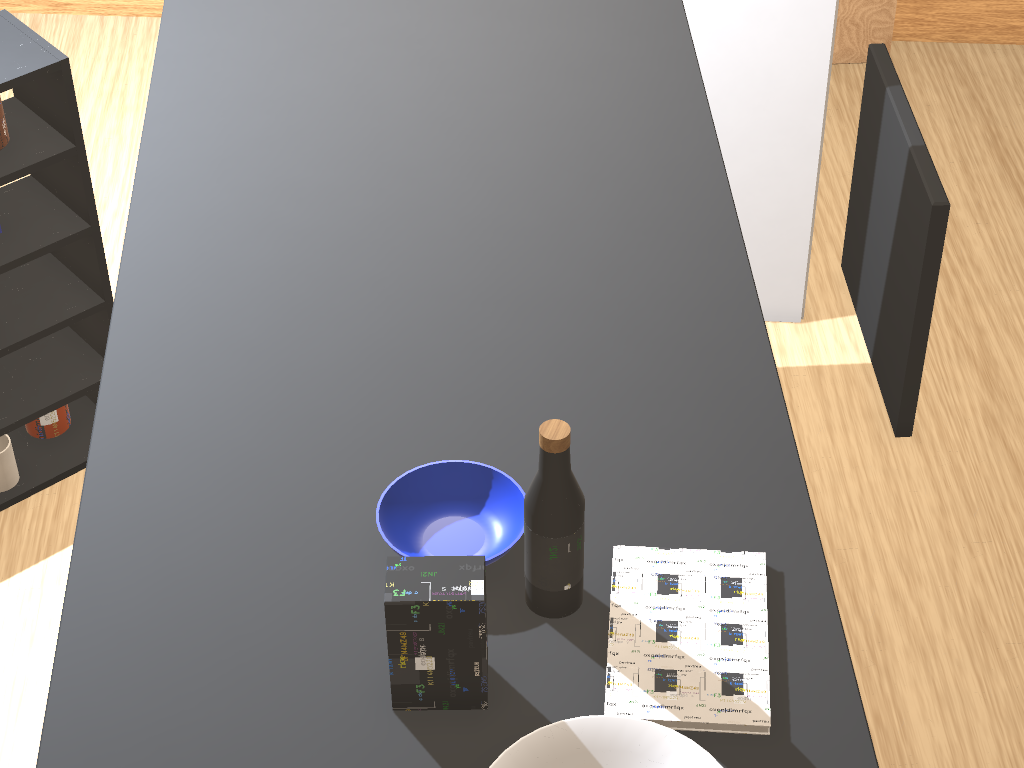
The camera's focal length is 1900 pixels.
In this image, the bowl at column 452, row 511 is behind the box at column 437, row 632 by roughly 0.28 m.
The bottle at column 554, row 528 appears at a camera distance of 1.86 m.
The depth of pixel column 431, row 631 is 1.78 m.
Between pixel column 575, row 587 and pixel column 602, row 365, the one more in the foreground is pixel column 575, row 587.
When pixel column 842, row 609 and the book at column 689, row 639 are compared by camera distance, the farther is pixel column 842, row 609.
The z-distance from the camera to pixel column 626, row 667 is 1.87 m.
